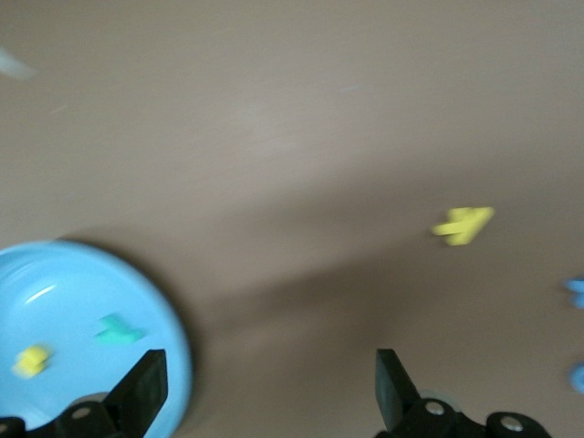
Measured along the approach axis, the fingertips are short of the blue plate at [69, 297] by 11.4 cm.
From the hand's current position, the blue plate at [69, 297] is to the left.
